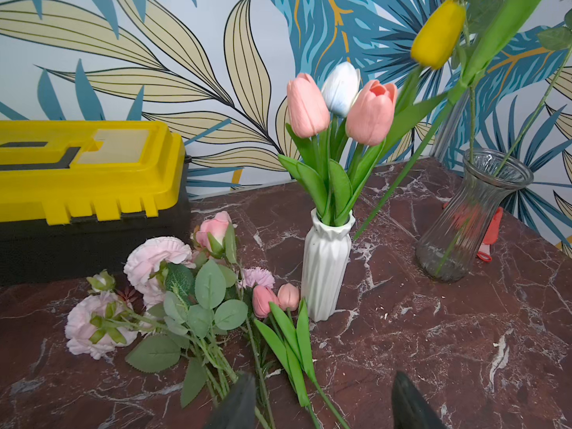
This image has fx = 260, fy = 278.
- Numbering the items starting from the image's right edge, which gets number 1, the white tulip seen at 341,87 or the yellow tulip seen at 438,33?
- The yellow tulip.
- To list the white tulip seen at 341,87 after the yellow tulip seen at 438,33 when naming things across the image from one edge to the other, which edge, right or left, do you begin at?
- Right.
